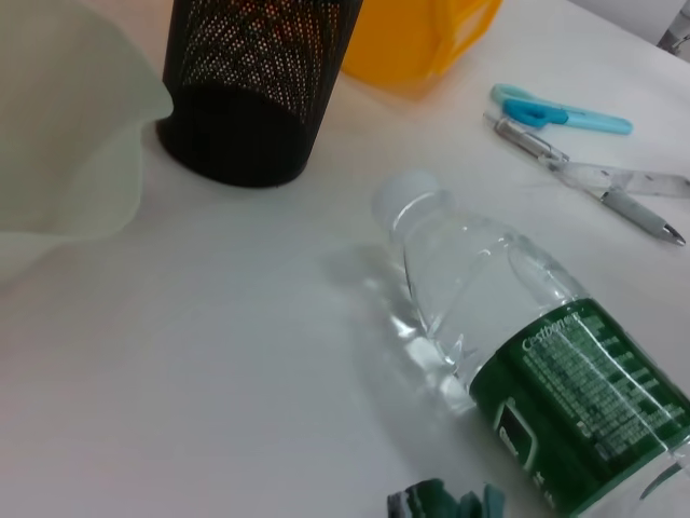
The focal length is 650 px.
Operator: Find which of the spot at (36, 458) and the pen located at (648, 217) lies farther from the camera.
Robot: The pen located at (648, 217)
Operator: how much farther is the spot at (253, 202) compared to the spot at (460, 484)
Robot: 7.4 centimeters
Operator: How far off is the spot at (459, 189) from whoever took this picture?
Robot: 37.9 centimeters
Operator: Let me know the depth of the spot at (485, 426).
Robot: 25.9 centimeters
Operator: depth of the spot at (93, 318)
Robot: 23.8 centimeters
Operator: Give me the range from the camera to the spot at (634, 301).
Robot: 35.3 centimeters
